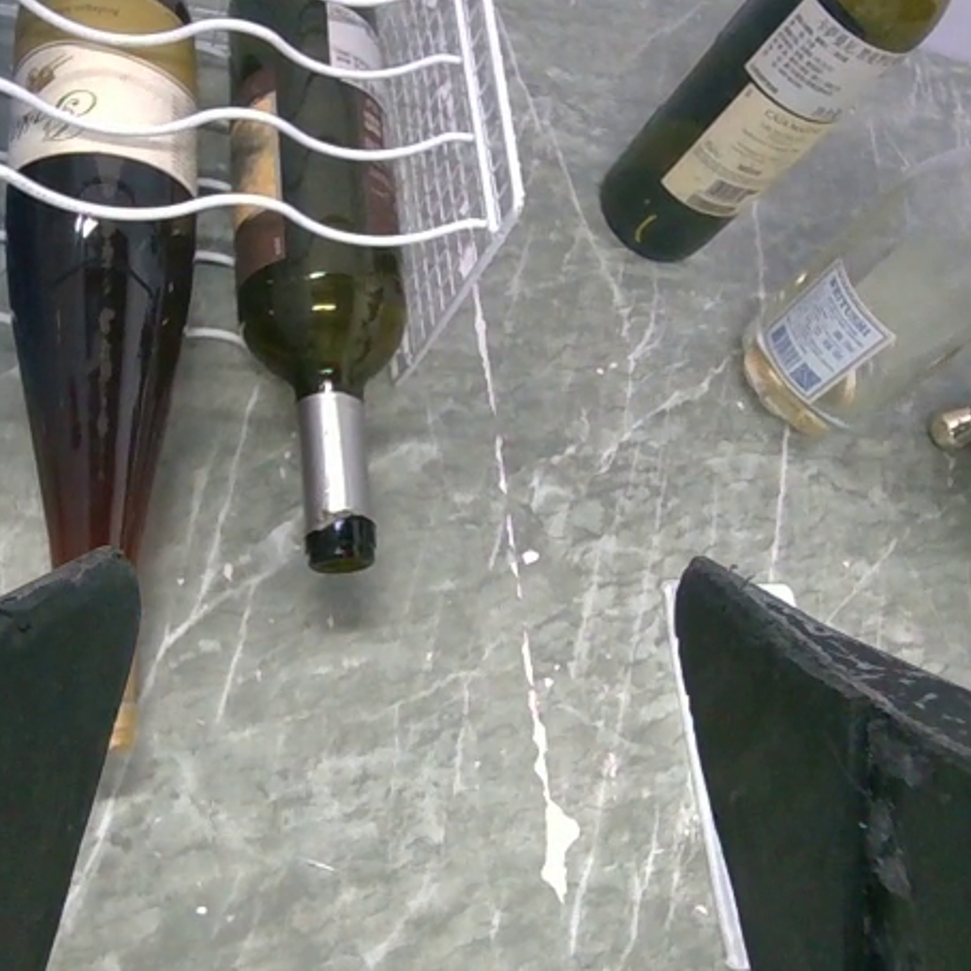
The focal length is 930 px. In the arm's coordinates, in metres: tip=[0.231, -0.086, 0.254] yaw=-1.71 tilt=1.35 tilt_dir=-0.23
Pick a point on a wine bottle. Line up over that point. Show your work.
Wine bottle: pixel (101, 274)
Spot straight below the gripper: (184, 762)
Gap right in the picture ≈ -0.062 m
Gap up in the picture ≈ 0.165 m
Picture right, in the arm's axes = (cos(yaw), sin(yaw)) = (cos(-1.71), sin(-1.71)) = (-0.139, -0.990)
Picture up, in the arm's axes = (-sin(yaw), cos(yaw)) = (0.990, -0.139)
Move = gap right × picture right + gap up × picture up = -0.062 × (-0.139, -0.990) + 0.165 × (0.990, -0.139) = (0.172, 0.038) m
Goal = tip + move = (0.231, -0.086) + (0.172, 0.038) = (0.403, -0.048) m
Distance to move = √(0.172² + 0.038²) = 0.176 m
Lined up to begin with (within 0.02 m)? 0.176 ≥ 0.02, so no
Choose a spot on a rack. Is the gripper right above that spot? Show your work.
Rack: pixel (441, 84)
Spot straight below the gripper: (184, 762)
Gap right in the picture ≈ 0.055 m
Gap up in the picture ≈ 0.265 m
Picture right, in the arm's axes = (cos(yaw), sin(yaw)) = (cos(-1.71), sin(-1.71)) = (-0.139, -0.990)
Picture up, in the arm's axes = (-sin(yaw), cos(yaw)) = (0.990, -0.139)
Move = gap right × picture right + gap up × picture up = 0.055 × (-0.139, -0.990) + 0.265 × (0.990, -0.139) = (0.255, -0.091) m
Goal = tip + move = (0.231, -0.086) + (0.255, -0.091) = (0.486, -0.177) m
Distance to move = √(0.255² + (-0.091)²) = 0.271 m
Lined up (within 0.02 m)? 0.271 ≥ 0.02, so no
